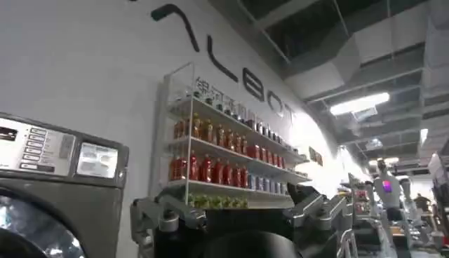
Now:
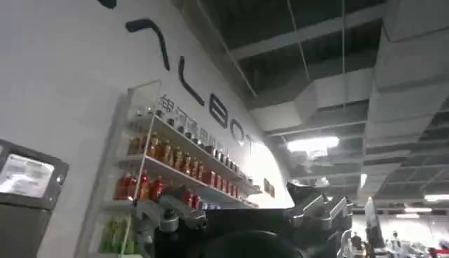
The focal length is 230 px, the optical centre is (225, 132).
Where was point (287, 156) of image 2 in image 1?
[332, 121]
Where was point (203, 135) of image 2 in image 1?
[242, 111]
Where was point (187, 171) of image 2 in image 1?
[232, 147]
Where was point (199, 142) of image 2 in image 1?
[239, 118]
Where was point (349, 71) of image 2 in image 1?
[397, 13]
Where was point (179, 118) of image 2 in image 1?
[216, 97]
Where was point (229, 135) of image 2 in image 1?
[267, 108]
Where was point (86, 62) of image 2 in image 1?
[123, 57]
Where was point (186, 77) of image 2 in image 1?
[216, 55]
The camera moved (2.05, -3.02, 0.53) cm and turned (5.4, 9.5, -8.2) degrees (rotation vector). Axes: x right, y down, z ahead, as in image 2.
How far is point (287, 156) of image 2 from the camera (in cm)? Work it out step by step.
Match in image 1: (332, 121)
Lens distortion: small
Without the rotation = (332, 121) rotated by (-5.4, -9.5, 8.2) degrees = (288, 155)
Disparity in x = 288 − 287 = 1 px, too small to triangulate
Depth by eye ≈ 516.0 cm
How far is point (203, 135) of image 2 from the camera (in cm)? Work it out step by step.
Match in image 1: (242, 111)
Lens distortion: small
Without the rotation = (242, 111) rotated by (-5.4, -9.5, 8.2) degrees = (205, 133)
Disparity in x = 205 − 203 = 2 px, too small to triangulate
Depth by eye ≈ 254.7 cm
